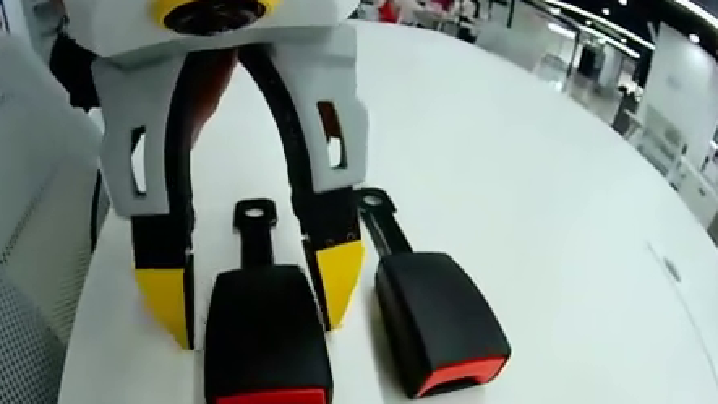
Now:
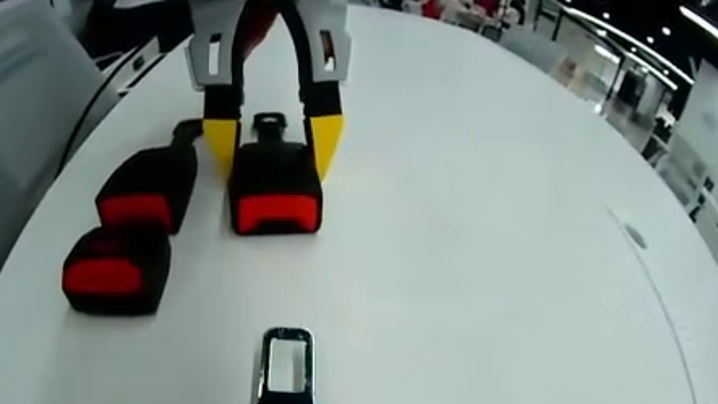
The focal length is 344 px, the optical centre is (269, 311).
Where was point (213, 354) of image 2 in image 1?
out of view
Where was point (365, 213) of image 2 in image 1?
hidden
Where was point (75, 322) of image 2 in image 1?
out of view
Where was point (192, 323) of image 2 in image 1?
out of view
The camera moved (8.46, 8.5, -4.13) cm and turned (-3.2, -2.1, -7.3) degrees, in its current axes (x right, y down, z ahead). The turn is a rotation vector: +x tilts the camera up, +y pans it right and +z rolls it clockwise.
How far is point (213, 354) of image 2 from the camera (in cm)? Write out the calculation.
In image 1: out of view, so can't triangulate
Estimated depth: about 16.7 cm
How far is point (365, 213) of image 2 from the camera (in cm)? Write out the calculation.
In image 1: hidden, so can't triangulate
Estimated depth: about 22.2 cm
